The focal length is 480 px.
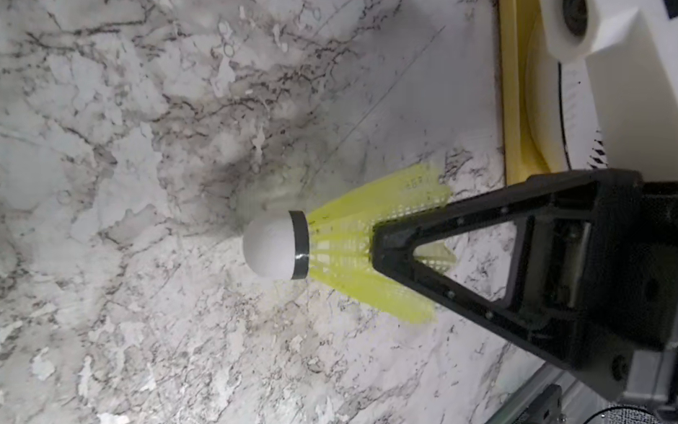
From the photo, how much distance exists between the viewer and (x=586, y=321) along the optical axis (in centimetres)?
16.1

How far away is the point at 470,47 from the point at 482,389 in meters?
0.25

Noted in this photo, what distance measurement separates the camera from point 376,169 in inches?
11.29

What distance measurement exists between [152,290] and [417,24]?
22.2cm

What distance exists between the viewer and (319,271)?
18.4cm

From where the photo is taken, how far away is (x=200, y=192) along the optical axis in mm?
198

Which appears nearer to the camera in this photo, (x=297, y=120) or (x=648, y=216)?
(x=648, y=216)

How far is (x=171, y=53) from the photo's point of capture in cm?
19.0

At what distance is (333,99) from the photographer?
25.9 cm

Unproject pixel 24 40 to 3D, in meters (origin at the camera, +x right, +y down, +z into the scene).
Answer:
(-0.098, -0.049, 0.151)

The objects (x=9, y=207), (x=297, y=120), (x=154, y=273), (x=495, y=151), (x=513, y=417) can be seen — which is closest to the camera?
(x=9, y=207)

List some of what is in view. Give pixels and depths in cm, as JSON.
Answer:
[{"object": "shuttlecock", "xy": [328, 241], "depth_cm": 18.2}]

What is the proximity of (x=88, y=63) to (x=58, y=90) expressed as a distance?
0.01m

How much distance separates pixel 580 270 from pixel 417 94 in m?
0.18

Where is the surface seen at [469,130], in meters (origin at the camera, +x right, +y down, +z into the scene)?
(0.091, -0.051, 0.367)

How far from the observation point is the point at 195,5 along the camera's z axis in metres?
0.20

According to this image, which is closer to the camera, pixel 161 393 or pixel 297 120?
pixel 161 393

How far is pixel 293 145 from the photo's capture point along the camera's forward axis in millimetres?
238
